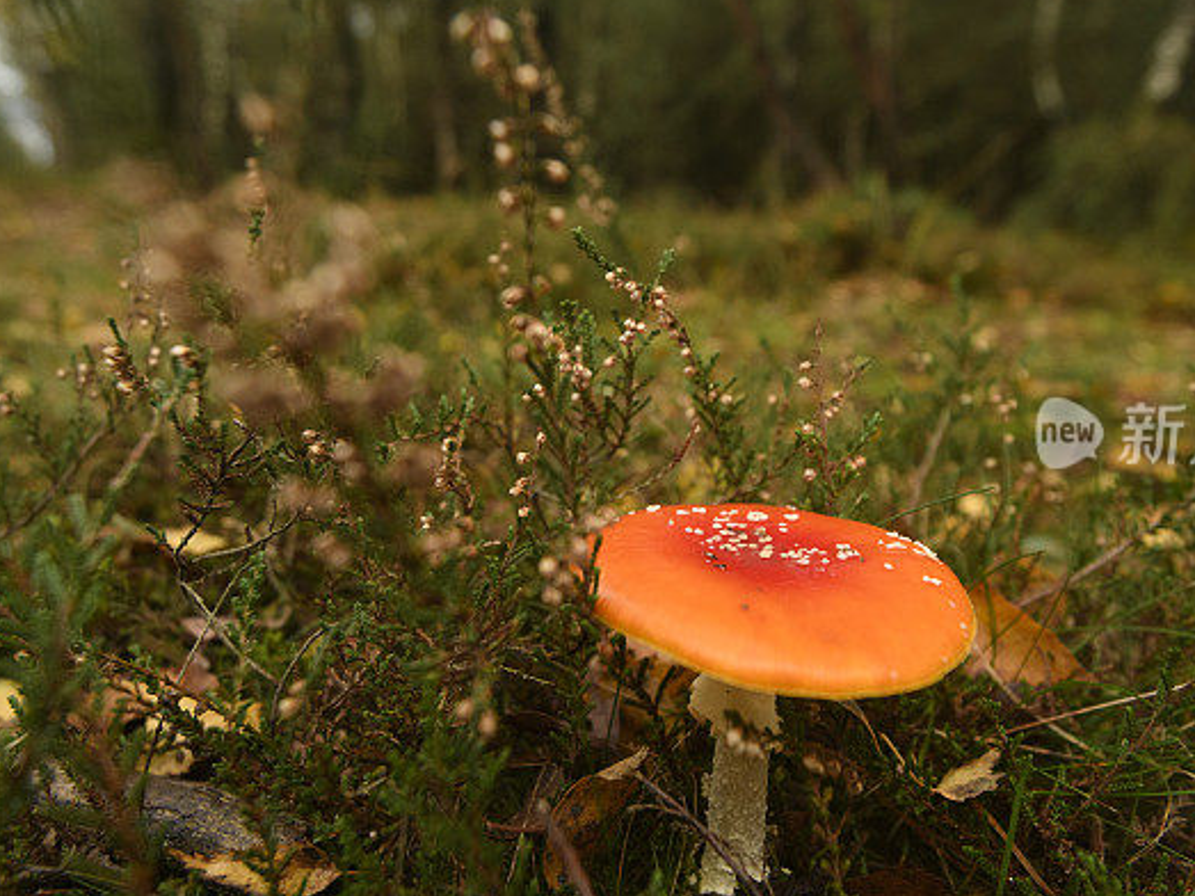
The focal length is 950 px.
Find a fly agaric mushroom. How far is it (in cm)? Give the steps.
Location: (775, 629)
Edge pixels: (629, 638), (958, 584)
Span in pixels = √((958 − 629)² + (638 − 584)²) = 333 px
Actual span ≈ 9.2 cm
Distance = focal length × actual span / span in pixels = 950 × 9.2 / 333 = 26.2 cm
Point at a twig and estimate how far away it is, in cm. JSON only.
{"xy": [752, 890], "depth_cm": 26.2}
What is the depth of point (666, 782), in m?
0.308
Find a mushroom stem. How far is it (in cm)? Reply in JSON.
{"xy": [734, 782], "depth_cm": 29.5}
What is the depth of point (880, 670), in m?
0.241
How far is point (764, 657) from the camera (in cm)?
24.0
